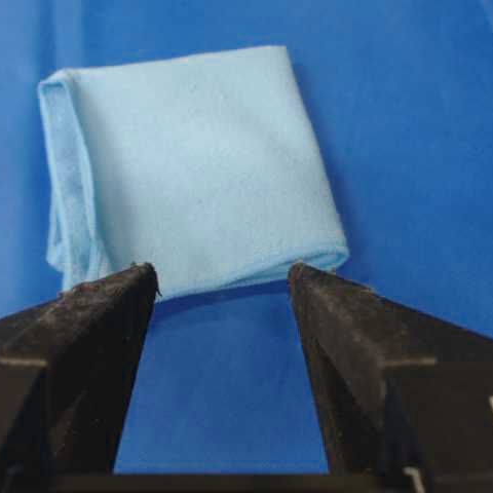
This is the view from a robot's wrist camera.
Report the depth value at the towel. I need it in centimeters. Tell me briefly.
Answer: 35.1 centimetres or so.
Measure the width of the towel from the image. I need it in centimeters. Tell me briefly.
Answer: Somewhere near 14.0 centimetres.
